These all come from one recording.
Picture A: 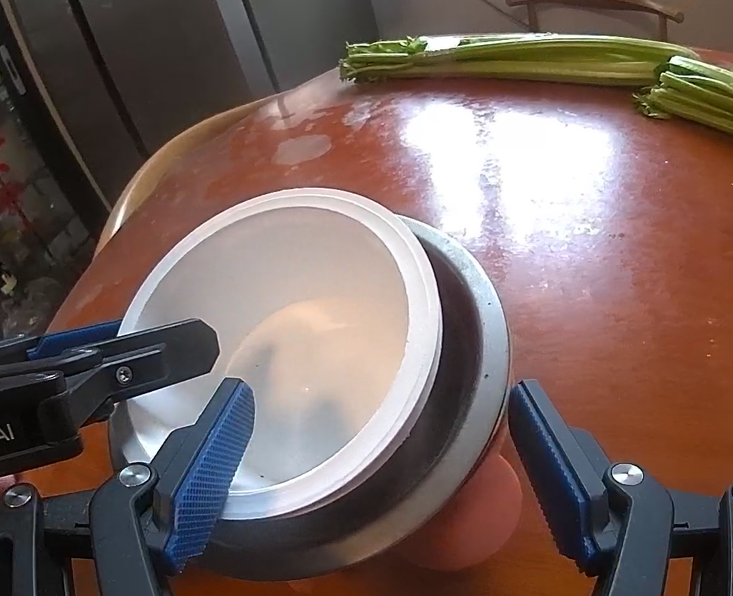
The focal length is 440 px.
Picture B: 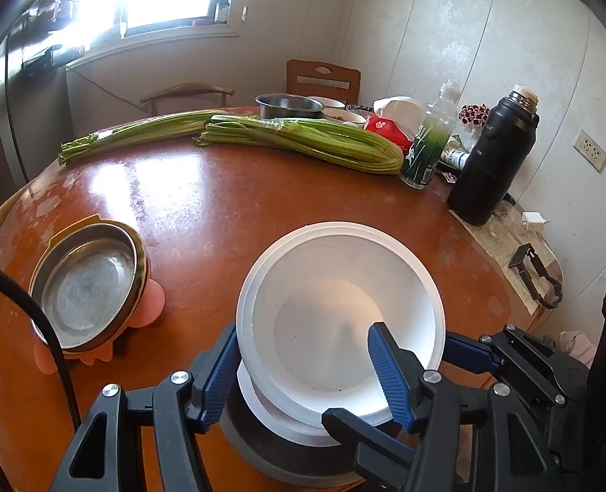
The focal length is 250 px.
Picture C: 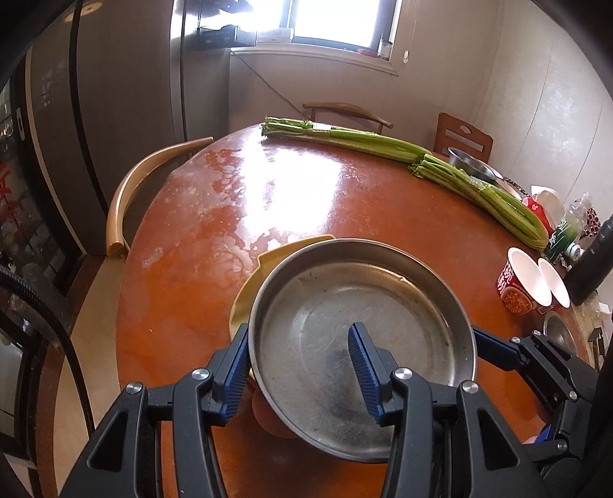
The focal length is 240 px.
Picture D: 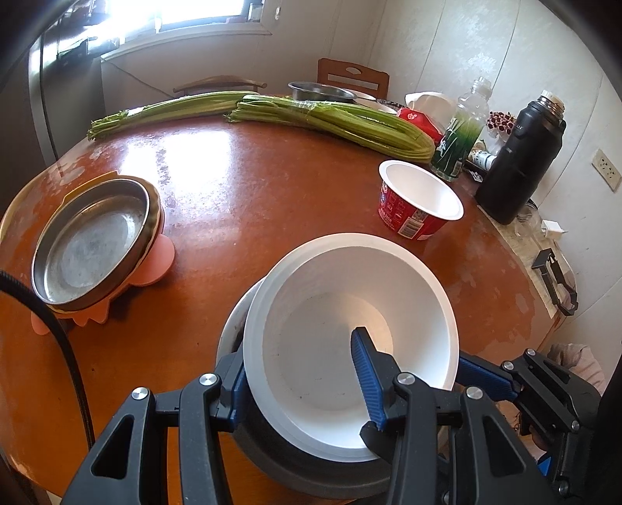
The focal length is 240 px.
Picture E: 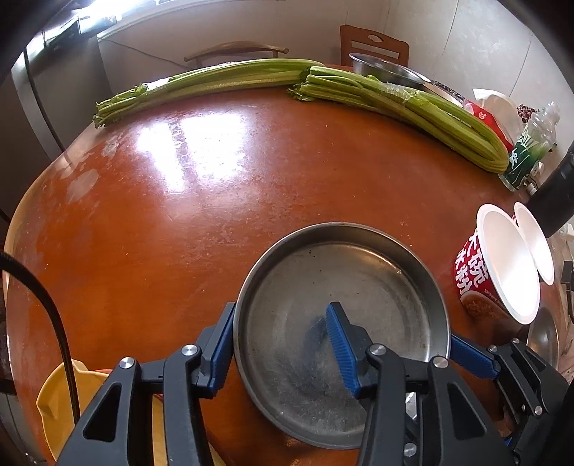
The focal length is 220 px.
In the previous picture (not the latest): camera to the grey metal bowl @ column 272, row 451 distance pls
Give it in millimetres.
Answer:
85 mm
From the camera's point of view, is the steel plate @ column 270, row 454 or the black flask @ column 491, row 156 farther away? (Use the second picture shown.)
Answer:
The black flask
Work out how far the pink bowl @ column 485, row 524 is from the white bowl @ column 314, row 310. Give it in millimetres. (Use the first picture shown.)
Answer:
95 mm
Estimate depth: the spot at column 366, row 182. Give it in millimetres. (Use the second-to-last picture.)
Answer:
309 mm
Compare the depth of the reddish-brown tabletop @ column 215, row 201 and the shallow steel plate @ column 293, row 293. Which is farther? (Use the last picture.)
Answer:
The reddish-brown tabletop
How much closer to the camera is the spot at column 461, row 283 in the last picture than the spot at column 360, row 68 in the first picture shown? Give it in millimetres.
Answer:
337 mm
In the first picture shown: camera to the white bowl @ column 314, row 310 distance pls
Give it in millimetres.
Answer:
158 mm
